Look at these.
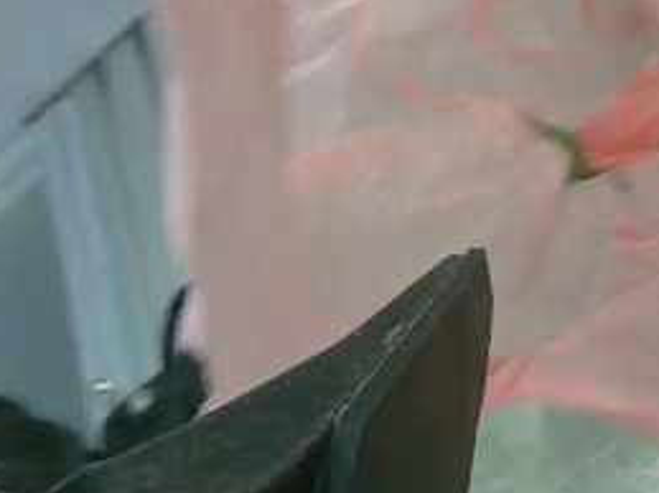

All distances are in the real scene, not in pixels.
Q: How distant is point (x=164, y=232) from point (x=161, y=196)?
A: 1.9 cm
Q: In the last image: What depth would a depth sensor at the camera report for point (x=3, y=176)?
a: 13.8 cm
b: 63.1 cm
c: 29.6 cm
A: b
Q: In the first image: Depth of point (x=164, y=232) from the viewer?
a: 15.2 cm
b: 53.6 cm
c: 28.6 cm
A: b
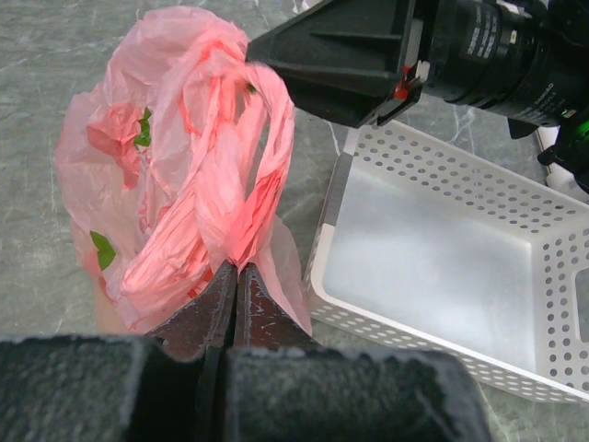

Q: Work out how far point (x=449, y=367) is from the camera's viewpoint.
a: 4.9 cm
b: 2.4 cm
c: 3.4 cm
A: c
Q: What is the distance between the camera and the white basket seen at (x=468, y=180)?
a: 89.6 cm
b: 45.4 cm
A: b
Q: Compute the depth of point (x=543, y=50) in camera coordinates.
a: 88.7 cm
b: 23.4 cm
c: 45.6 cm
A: b
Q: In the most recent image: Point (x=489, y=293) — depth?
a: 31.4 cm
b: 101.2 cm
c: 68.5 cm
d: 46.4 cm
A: d
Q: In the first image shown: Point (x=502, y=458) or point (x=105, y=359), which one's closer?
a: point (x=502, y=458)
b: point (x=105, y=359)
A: a
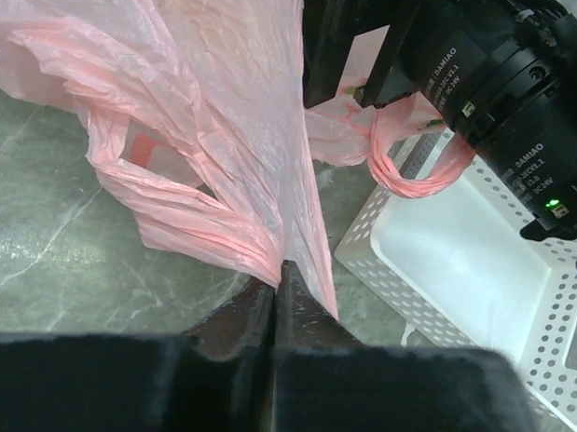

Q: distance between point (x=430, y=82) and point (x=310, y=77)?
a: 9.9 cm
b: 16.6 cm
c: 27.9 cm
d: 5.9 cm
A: d
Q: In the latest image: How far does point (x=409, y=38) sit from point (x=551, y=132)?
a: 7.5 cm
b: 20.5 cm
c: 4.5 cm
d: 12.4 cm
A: a
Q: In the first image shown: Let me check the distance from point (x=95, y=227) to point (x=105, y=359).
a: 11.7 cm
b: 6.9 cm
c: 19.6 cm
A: b
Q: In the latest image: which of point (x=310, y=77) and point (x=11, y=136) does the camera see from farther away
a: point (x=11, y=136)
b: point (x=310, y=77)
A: a
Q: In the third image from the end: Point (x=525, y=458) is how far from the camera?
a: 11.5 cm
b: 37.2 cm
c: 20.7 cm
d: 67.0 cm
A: b
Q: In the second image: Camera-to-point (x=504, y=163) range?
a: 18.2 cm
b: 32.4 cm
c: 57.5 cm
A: c
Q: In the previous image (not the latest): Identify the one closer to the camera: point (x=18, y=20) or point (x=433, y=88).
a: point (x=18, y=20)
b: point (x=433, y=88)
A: b
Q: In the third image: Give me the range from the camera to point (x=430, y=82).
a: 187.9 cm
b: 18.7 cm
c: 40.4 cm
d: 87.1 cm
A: b
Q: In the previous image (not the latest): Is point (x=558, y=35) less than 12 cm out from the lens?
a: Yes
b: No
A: b
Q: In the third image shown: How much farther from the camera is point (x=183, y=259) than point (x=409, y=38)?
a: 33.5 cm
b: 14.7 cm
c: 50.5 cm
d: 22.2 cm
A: b
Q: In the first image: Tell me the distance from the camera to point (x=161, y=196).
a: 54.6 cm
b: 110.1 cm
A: a
